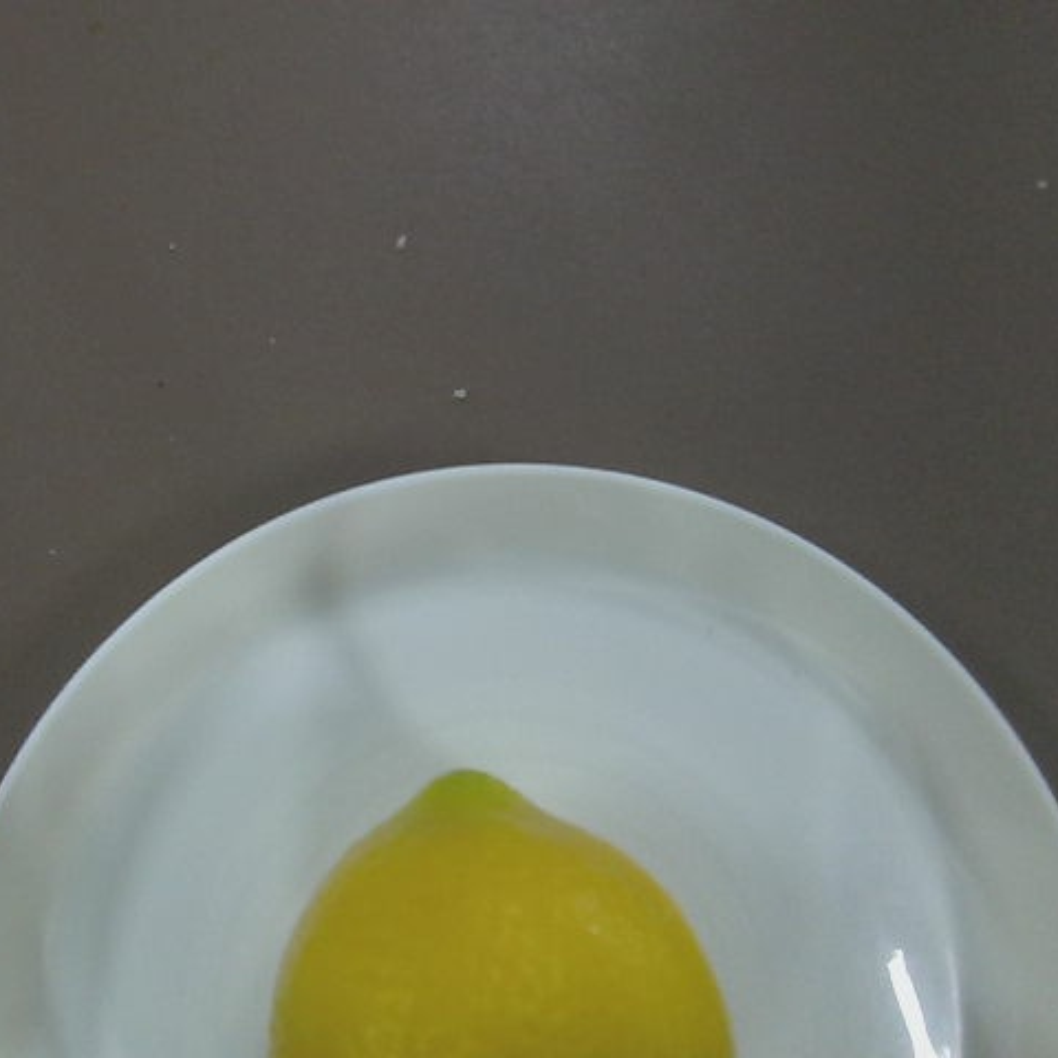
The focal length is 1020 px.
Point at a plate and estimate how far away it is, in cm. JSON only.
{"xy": [135, 728], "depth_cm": 17.5}
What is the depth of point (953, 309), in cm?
20.3
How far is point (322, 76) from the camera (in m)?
0.21
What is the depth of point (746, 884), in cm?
17.8
